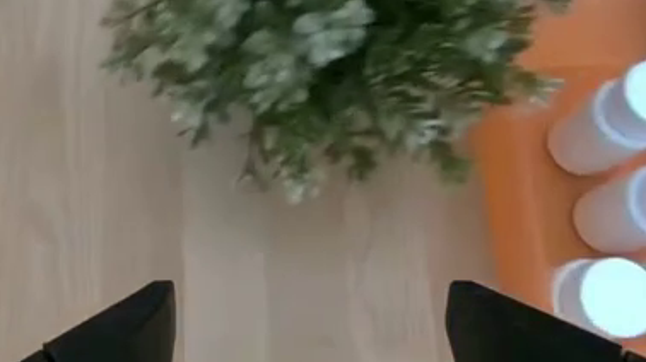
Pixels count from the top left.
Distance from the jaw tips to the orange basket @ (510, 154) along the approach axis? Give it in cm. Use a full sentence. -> Ignoring sideways offset, the orange basket @ (510, 154) is ahead of the fingertips along the gripper's pointing direction by 19.9 cm.
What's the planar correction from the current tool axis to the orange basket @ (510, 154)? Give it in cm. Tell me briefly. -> You'd move 12.8 cm to the right and 2.3 cm down.
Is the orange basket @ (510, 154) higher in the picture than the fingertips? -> Yes.
